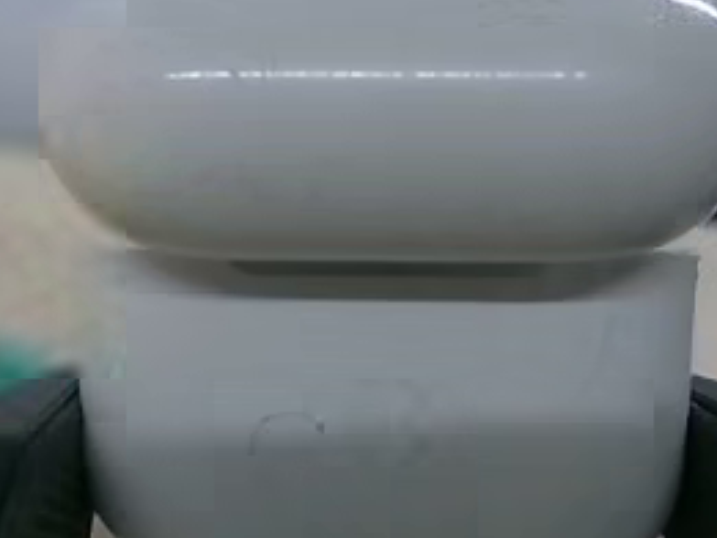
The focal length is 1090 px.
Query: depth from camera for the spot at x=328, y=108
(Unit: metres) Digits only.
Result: 0.076
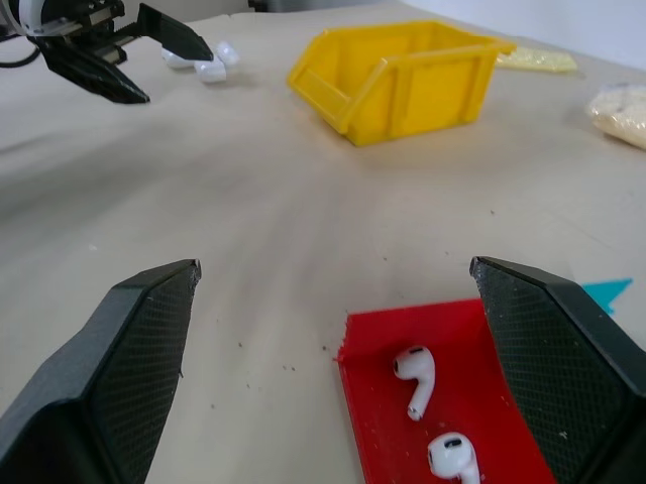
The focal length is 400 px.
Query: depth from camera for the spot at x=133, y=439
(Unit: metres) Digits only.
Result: 0.065
